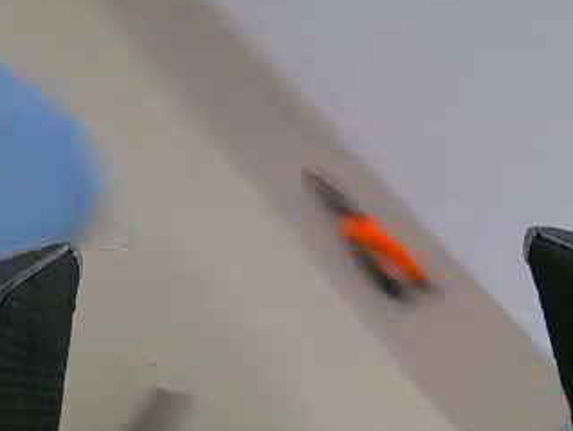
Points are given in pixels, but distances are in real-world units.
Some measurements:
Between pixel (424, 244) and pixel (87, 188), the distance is 35.3 centimeters.
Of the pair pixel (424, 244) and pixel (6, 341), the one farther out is pixel (424, 244).
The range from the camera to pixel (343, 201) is 65.3 centimeters.
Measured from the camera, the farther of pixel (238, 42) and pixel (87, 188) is pixel (238, 42).
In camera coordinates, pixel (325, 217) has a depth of 61.5 centimeters.
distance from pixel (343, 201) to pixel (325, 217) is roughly 4.4 centimeters
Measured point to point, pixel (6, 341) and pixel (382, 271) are 53.9 centimeters apart.
